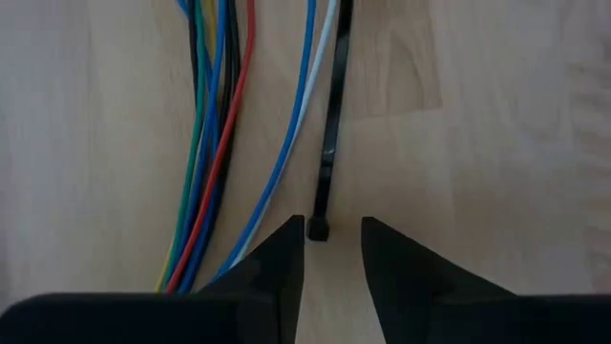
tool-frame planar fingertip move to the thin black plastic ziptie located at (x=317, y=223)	7 millimeters to the left, 1 millimeter up
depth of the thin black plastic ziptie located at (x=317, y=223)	111 millimeters
